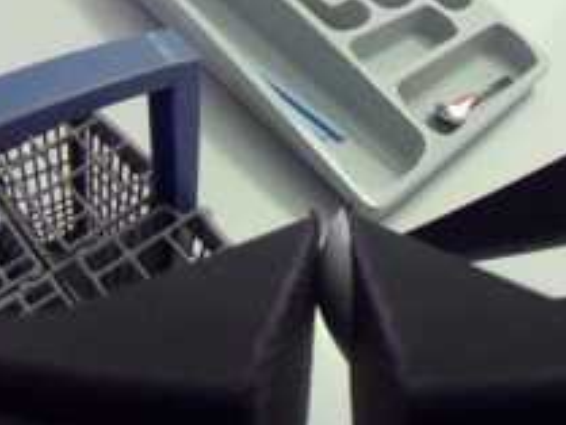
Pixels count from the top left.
Q1. i need the depth for the grey drawer organizer at (x=228, y=58)
Tell me briefly.
A1. Maybe 0.414 m.

Q2. Give me the depth of the surface at (x=266, y=25). Tell me briefly.
A2. 0.491 m, roughly.

Q3. From this vantage point, how far off is the surface at (x=412, y=79)? Tell me briefly.
A3. Approximately 0.471 m.

Q4. Does the camera see the surface at (x=467, y=169) at a greater distance than the surface at (x=561, y=383)? Return a boolean.
A4. True

